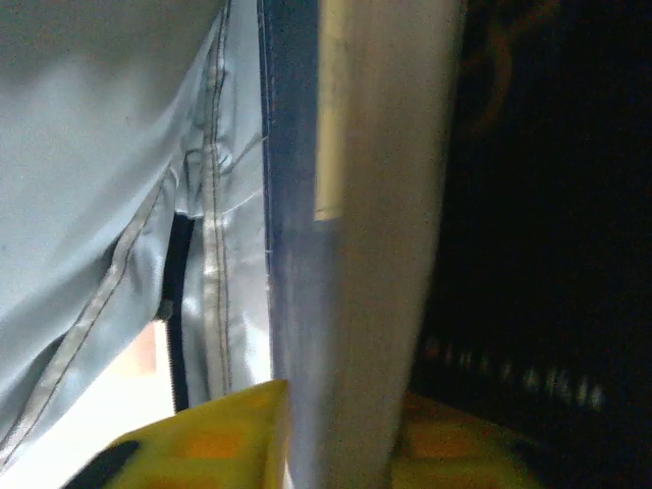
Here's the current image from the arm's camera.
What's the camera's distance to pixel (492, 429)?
6.8 centimeters

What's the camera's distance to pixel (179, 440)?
6.6 centimeters

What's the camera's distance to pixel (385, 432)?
6.1 centimeters

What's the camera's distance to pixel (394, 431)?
6.3 centimeters

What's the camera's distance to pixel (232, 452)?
6.1 centimeters

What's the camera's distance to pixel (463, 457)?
6.0 centimeters

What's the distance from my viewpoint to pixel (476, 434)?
6.7 centimeters

